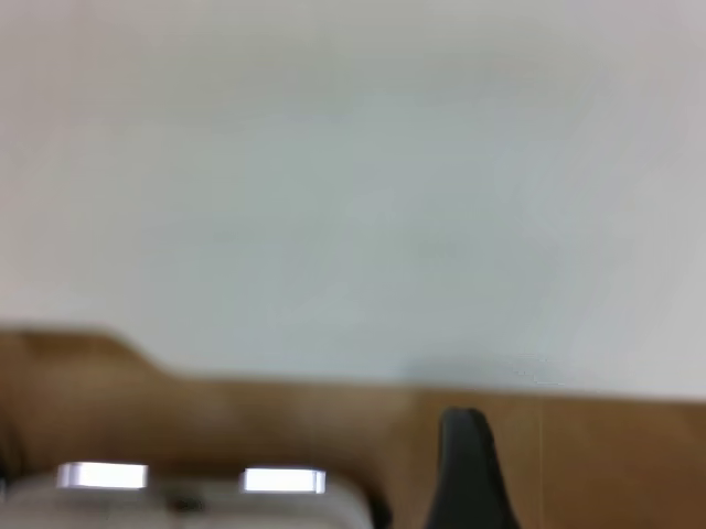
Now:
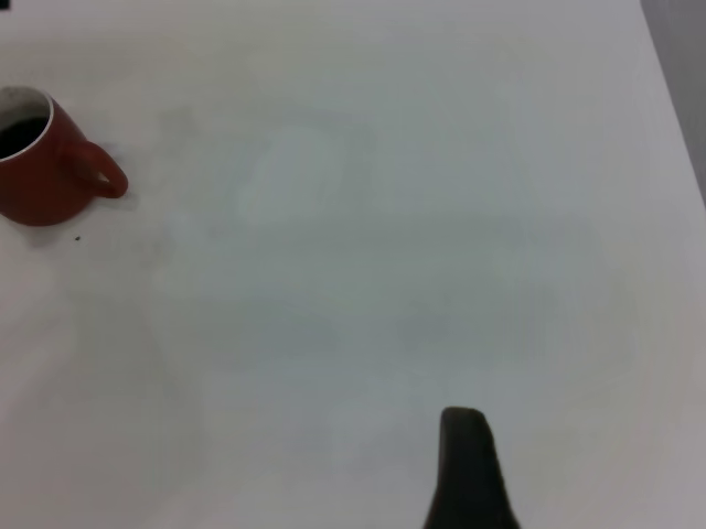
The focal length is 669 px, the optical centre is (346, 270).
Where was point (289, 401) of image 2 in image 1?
[306, 198]
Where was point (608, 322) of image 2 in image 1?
[678, 127]
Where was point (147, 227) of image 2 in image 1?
out of view
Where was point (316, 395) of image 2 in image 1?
[336, 192]
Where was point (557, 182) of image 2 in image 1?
out of view
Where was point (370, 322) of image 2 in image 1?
[402, 111]
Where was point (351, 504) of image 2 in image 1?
[368, 310]
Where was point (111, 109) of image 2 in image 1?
out of view
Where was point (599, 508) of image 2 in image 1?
[627, 331]
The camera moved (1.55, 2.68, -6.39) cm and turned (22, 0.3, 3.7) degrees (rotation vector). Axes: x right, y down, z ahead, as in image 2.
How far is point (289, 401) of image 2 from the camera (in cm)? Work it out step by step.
In image 1: (306, 198)
Lens distortion: small
With the camera's turn undone = (306, 198) rotated by (-22, -0.3, -3.7) degrees = (305, 463)
Shift in y = 463 - 401 = 62 px
Pixels from centre = 463 - 270 = 193 px
Depth = (focal length · move down - pixels from centre · move ahead) / shift = (669 · 2.68 - 193 · (-6.39)) / 62 = (1792.92 - (-1233.27)) / 62 = 3026.19 / 62 = 48.8 cm
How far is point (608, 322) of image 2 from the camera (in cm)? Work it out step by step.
In image 1: (678, 127)
Lens distortion: small
With the camera's turn undone = (678, 127) rotated by (-22, -0.3, -3.7) degrees = (668, 366)
Shift in x = 668 - 608 = 60 px
Pixels from centre = 668 - 346 = 322 px
Depth = (focal length · move right - pixels from centre · move ahead) / shift = (669 · 1.55 - 322 · (-6.39)) / 60 = (1036.95 - (-2057.58)) / 60 = 3094.53 / 60 = 51.6 cm
